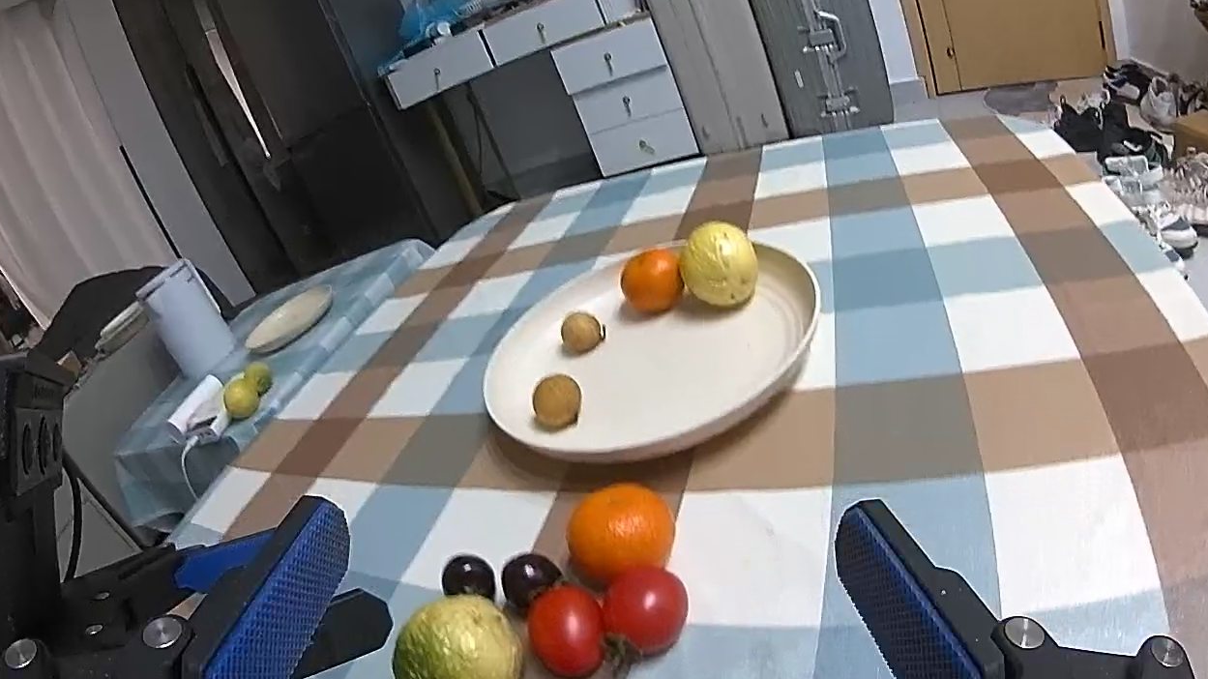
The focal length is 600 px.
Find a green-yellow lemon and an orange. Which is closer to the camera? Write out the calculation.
Green-yellow lemon: pixel (456, 657), depth ≈ 17.7 cm
Orange: pixel (623, 533), depth ≈ 21.3 cm
Comparison: 17.7 < 21.3
Closer to the camera: green-yellow lemon
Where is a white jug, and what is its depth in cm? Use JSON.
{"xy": [181, 318], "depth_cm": 100.2}
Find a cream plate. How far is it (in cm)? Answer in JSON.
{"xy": [718, 389], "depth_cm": 30.5}
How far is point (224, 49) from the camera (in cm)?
202.8
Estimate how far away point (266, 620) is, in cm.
7.4
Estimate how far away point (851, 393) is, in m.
0.27
